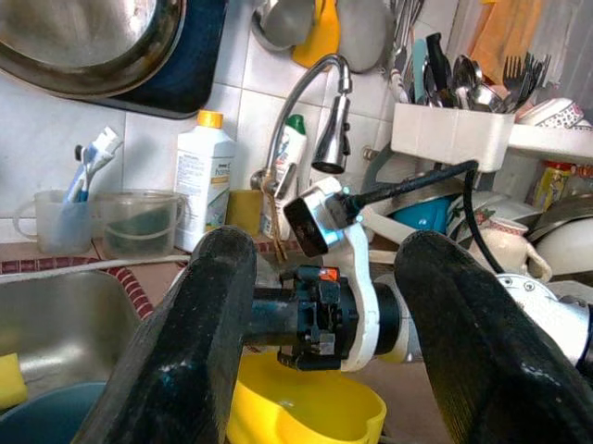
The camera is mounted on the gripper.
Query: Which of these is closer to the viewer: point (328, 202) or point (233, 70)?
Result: point (328, 202)
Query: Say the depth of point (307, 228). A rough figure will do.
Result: 236 mm
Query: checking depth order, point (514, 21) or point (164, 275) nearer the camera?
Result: point (164, 275)
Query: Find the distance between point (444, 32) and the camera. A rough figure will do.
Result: 951 mm
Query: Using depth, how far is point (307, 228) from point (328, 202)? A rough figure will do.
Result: 22 mm
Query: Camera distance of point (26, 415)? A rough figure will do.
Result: 185 mm
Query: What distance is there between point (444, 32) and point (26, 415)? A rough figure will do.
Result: 1091 mm
